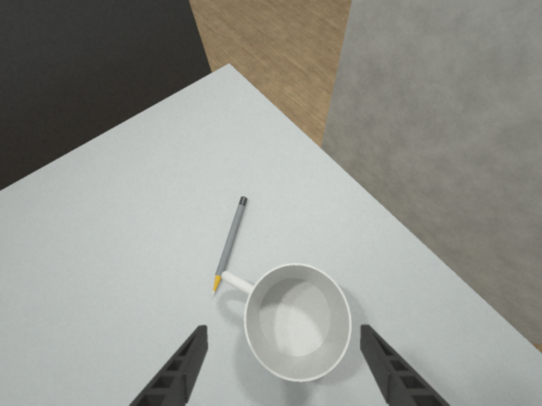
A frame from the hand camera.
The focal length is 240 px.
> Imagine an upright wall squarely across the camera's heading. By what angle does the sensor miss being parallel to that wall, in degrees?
66
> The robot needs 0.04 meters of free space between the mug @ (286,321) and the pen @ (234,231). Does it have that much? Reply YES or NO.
NO
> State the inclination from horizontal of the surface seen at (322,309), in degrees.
0
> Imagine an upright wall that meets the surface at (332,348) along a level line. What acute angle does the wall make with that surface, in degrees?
4
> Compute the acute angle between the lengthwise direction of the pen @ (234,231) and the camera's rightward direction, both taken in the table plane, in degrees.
76
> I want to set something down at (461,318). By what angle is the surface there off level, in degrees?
0
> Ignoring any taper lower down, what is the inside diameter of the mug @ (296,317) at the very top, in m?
0.09
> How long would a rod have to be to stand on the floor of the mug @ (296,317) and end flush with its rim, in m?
0.06
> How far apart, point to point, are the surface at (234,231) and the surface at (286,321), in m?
0.12
